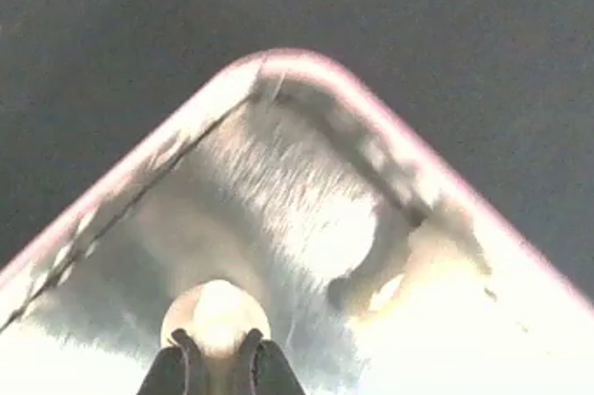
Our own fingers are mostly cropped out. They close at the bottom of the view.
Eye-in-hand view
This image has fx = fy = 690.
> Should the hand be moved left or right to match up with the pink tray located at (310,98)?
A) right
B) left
A
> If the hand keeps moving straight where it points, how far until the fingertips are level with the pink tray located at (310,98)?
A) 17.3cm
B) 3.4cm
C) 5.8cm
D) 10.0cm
C
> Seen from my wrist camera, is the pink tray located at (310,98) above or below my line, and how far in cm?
1.9cm up
